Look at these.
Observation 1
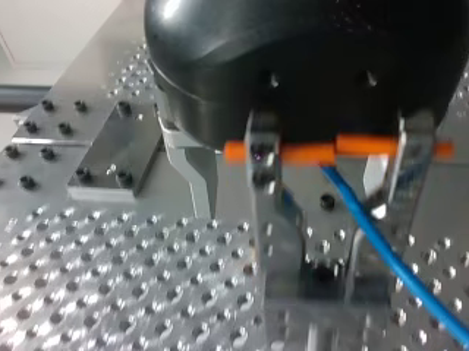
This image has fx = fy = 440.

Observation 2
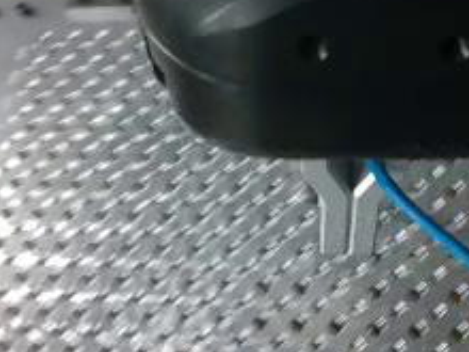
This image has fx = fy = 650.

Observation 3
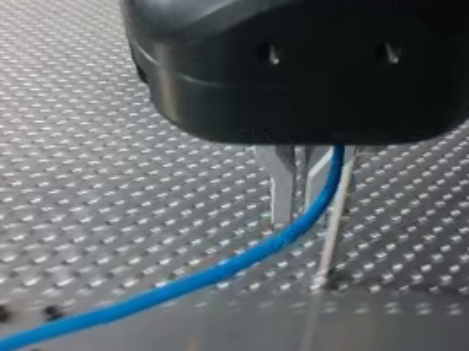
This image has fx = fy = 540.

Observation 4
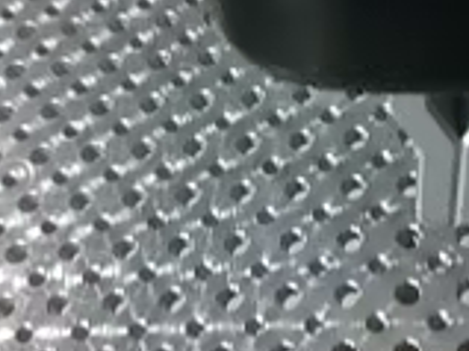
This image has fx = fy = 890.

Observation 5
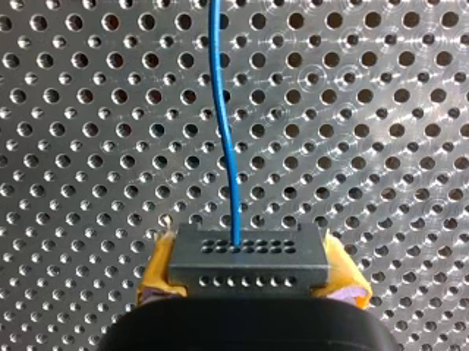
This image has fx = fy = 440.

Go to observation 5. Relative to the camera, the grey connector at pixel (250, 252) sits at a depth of 114 millimeters.
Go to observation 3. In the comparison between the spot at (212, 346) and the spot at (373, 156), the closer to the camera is the spot at (212, 346).
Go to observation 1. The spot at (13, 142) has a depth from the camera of 368 millimeters.
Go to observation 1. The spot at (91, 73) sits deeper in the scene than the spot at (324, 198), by 146 millimeters.
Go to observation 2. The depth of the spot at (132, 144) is 407 millimeters.
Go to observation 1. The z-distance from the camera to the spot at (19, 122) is 423 millimeters.
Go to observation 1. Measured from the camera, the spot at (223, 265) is 261 millimeters away.
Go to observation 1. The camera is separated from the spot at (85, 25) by 1665 millimeters.
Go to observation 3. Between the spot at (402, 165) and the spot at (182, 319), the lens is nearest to the spot at (182, 319).
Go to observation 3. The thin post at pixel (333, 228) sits 327 millimeters from the camera.
